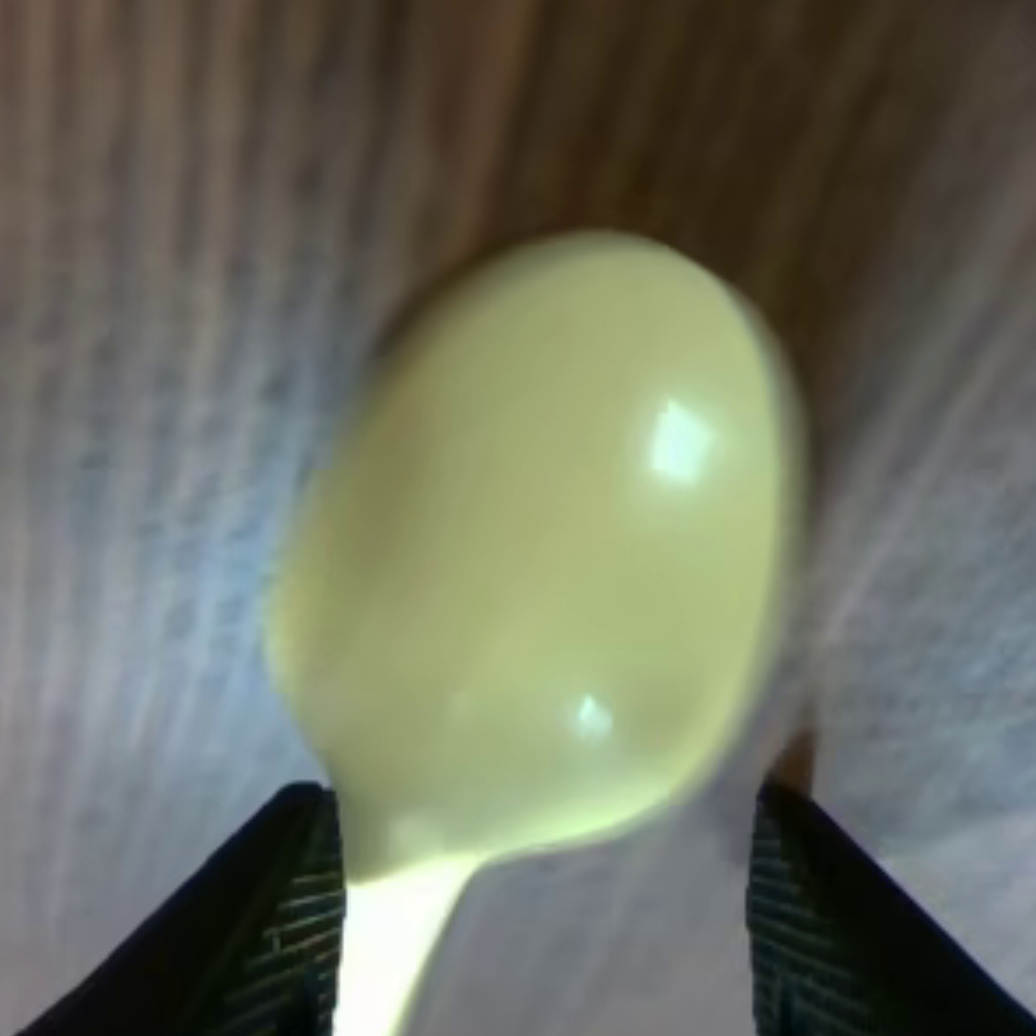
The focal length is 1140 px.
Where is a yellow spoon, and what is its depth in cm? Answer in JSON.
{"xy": [530, 579], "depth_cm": 7.9}
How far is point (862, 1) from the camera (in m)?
0.063
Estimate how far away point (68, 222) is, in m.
0.078
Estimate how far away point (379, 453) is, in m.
0.079
